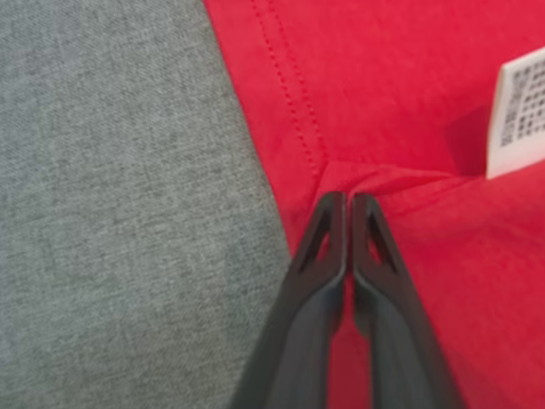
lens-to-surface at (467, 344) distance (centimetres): 11.0
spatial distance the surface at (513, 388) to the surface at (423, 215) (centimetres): 5.1
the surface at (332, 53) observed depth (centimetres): 11.8
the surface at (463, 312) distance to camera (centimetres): 11.0
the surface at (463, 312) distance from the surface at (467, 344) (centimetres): 0.8
